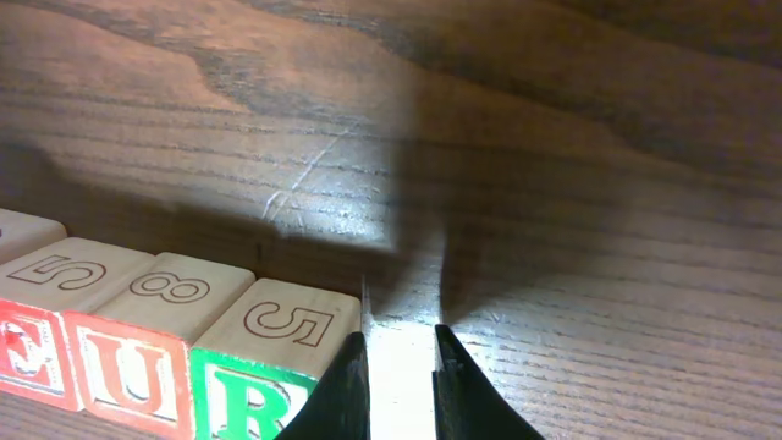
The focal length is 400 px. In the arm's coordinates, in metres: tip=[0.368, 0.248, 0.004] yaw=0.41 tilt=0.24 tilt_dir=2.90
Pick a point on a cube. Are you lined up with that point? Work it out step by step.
Cube: at (262, 355)
Going straight down, the gripper lands at: (395, 334)
Gap right in the image ≈ -0.023 m
Gap up in the image ≈ 0.010 m (measured in the arm's xy plane; from this camera angle, the point appears below the landing spot)
Image right, in the arm's axes = (cos(yaw), sin(yaw)) = (cos(0.41), sin(0.41)) = (0.917, 0.399)
Image up, in the arm's axes = (-sin(yaw), cos(yaw)) = (-0.399, 0.917)
Move = gap right × image right + gap up × image up = -0.023 × (0.917, 0.399) + 0.010 × (-0.399, 0.917) = (-0.025, 0.000) m
Target = tip + move = (0.368, 0.248) + (-0.025, 0.000) = (0.343, 0.248) m
Length of the move = √((-0.025)² + 0.000²) = 0.025 m
Lined up (within 0.02 m)? 0.025 ≥ 0.02, so no
